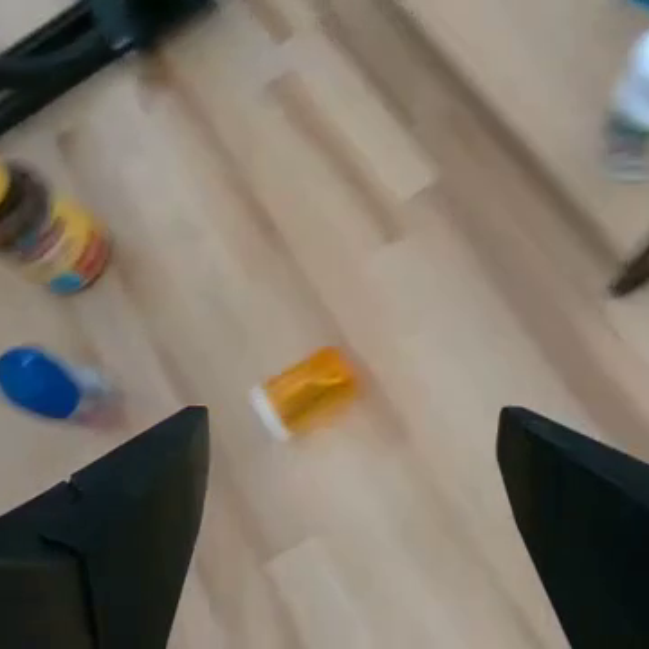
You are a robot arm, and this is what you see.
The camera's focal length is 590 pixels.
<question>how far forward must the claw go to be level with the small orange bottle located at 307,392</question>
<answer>0.273 metres more.</answer>
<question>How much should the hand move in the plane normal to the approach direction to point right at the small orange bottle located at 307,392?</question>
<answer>Go 0.009 metres to the left and 0.130 metres down.</answer>
